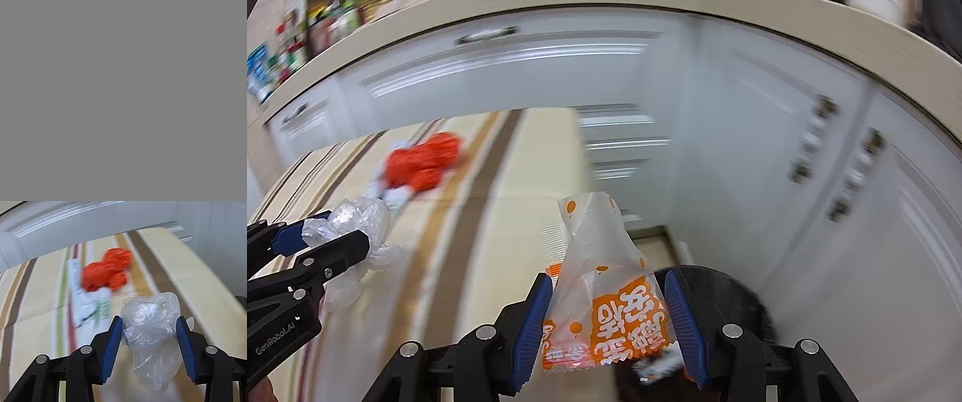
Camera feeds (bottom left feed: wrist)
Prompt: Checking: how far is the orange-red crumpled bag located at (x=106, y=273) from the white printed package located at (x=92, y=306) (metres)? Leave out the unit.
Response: 0.056

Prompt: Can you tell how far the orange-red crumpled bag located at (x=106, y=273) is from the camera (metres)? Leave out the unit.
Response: 0.227

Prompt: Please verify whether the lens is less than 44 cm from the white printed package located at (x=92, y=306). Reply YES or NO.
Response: YES.

